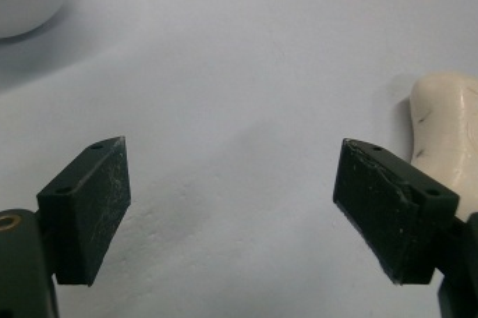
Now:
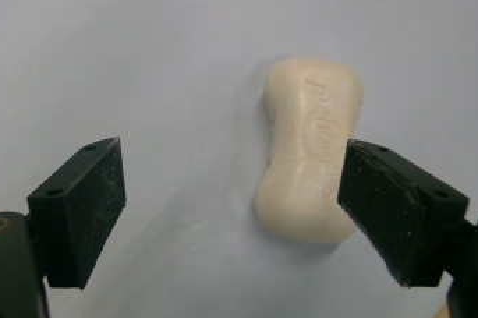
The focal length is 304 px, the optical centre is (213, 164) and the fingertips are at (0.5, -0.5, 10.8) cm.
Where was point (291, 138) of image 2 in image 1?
[453, 132]
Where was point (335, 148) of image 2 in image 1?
out of view
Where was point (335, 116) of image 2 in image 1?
out of view
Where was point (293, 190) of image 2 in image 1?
[460, 176]
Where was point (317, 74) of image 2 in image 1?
[475, 84]
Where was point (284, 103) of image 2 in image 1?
[443, 103]
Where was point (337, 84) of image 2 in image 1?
out of view
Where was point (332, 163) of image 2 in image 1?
out of view
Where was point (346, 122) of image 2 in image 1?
out of view
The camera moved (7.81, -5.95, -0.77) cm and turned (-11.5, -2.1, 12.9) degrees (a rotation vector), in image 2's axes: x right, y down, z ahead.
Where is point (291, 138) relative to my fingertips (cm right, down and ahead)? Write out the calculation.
Match in image 1: (453, 132)
Lens distortion: small
Corrected for the turn = (453, 132) rotated by (11.5, 2.1, -12.9) degrees = (466, 6)
Shift in x = 466 − 291 = 175 px
Pixels from centre = 466 − 213 = 253 px
Depth = (focal length × move right − pixels from centre × move ahead) / shift = (304 × 7.81 − 253 × (-0.77)) / 175 = (2374.24 − (-194.81)) / 175 = 2569.05 / 175 = 14.7 cm
Right of the camera = (x − centre x) × depth / focal length = (291 − 213) × 14.7 / 304 = 3.8 cm
Down from the camera = (y − centre y) × depth / focal length = (138 − 164) × 14.7 / 304 = -1.3 cm
From the fingertips = (right, down, depth) − fingertips = (3.8, -1.3, 14.7) − (0.5, -0.5, 10.8) = (3.3, -0.8, 3.9) cm
Would the fingertips close on that exact spot? no
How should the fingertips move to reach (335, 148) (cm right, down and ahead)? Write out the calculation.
Match in image 1: out of view, so can't triangulate
Depth ≈ 14.1 cm
Right of the camera = (x − centre x) × depth / focal length = (335 − 213) × 14.1 / 304 = 5.7 cm
Down from the camera = (y − centre y) × depth / focal length = (148 − 164) × 14.1 / 304 = -0.7 cm
From the fingertips = (right, down, depth) − fingertips = (5.7, -0.7, 14.1) − (0.5, -0.5, 10.8) = (5.2, -0.2, 3.3) cm
Would the fingertips close on that exact spot? no
